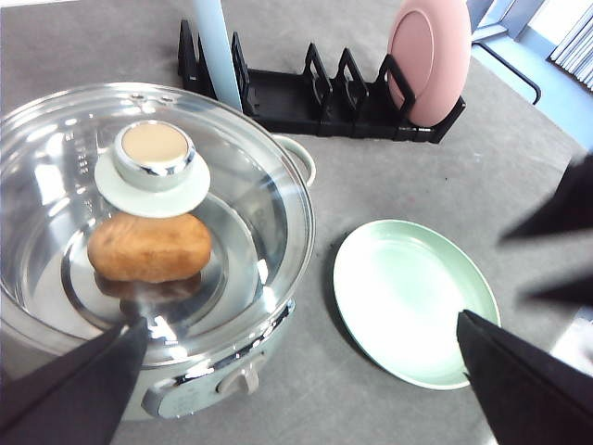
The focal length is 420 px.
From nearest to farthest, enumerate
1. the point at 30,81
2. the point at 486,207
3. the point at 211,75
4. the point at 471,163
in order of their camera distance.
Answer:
1. the point at 211,75
2. the point at 30,81
3. the point at 486,207
4. the point at 471,163

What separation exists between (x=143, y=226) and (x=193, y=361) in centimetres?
12.5

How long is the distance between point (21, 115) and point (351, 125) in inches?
16.63

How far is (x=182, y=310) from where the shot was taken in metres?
0.382

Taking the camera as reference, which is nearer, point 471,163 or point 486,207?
point 486,207

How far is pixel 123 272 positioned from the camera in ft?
1.094

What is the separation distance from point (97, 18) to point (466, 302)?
25.76 inches

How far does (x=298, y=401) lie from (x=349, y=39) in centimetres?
67.5

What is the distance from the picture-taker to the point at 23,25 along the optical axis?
0.570 meters

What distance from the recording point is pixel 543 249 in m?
0.623

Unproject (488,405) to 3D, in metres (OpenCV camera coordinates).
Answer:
(0.042, 0.043, 0.099)

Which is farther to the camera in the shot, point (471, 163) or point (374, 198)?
point (471, 163)

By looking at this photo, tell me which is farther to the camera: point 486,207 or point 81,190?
point 486,207

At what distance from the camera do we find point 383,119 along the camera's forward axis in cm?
67.5

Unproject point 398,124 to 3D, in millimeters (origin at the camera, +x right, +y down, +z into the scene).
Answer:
(140, -150, 651)

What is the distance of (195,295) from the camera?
0.392 meters

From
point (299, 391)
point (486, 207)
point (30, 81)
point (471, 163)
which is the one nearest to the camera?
point (299, 391)

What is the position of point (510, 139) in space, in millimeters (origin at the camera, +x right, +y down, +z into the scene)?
(370, -151, 777)

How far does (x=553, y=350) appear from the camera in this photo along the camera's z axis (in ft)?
1.704

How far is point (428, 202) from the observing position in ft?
1.998

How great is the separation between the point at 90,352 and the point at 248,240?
0.338m

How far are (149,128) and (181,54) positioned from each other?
1.170 feet

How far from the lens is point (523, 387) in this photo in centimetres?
8.5
